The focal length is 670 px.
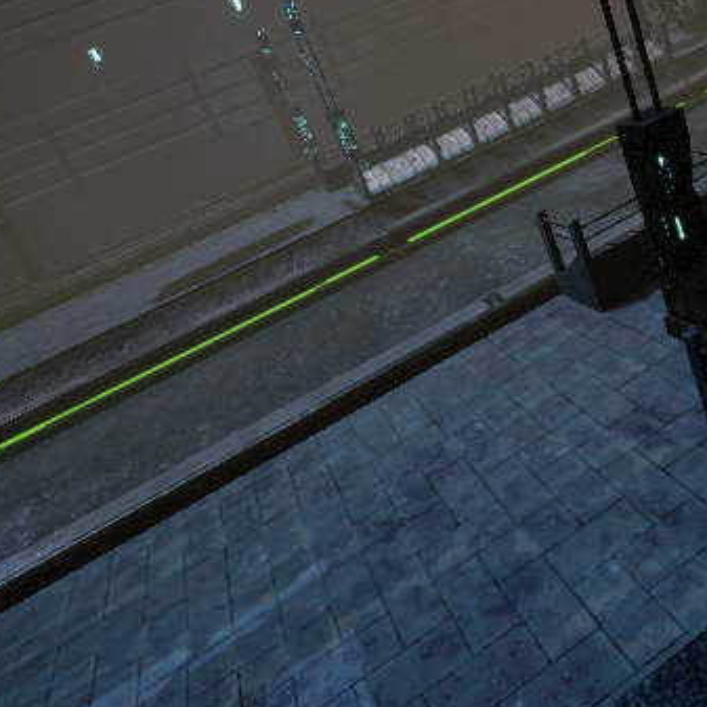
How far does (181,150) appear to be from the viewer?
30.3 meters

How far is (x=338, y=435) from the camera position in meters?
8.57

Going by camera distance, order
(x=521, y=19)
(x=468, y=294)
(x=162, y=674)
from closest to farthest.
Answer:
(x=162, y=674)
(x=468, y=294)
(x=521, y=19)

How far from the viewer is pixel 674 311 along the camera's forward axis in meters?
6.73

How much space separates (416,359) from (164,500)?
3.90 metres

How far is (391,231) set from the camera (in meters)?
16.5

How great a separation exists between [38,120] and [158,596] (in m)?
26.7

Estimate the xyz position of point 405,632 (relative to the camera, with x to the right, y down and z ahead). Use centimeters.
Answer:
(47, 210, 560)

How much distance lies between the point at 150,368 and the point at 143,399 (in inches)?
39.7

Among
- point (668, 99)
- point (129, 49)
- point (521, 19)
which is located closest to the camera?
point (668, 99)

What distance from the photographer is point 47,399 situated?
16.2 meters

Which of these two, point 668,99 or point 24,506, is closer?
point 24,506

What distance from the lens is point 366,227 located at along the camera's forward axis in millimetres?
18094

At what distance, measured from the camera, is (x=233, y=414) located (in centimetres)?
1316

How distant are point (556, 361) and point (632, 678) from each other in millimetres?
3881

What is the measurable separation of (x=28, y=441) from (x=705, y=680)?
49.3ft

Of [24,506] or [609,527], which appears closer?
[609,527]

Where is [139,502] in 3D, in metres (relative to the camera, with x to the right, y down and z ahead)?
(-2.76, 1.90, 10.23)

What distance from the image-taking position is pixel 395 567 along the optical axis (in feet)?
20.5

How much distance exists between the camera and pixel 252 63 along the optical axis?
29.5 meters

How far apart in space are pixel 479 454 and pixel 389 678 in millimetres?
2312

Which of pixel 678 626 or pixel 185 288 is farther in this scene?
pixel 185 288

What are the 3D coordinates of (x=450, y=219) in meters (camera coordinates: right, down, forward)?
(2.54, -3.51, 16.96)
